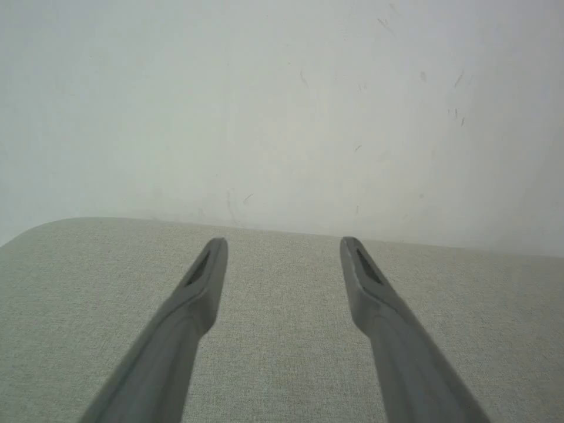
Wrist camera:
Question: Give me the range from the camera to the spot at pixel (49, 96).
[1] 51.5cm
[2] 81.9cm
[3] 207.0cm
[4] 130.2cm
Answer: 1

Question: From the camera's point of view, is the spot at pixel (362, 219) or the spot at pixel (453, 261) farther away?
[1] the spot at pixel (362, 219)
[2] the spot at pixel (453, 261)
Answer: 1

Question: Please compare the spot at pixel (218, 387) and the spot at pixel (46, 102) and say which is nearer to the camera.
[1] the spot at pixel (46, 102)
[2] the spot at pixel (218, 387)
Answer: 2

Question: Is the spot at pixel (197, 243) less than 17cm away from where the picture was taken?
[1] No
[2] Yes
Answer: 1

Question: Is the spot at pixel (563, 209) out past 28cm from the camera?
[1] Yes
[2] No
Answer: 1

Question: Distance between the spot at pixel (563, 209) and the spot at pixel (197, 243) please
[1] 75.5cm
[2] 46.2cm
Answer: 1

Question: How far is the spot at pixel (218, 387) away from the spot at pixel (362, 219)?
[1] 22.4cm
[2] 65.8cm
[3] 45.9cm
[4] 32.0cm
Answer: 3

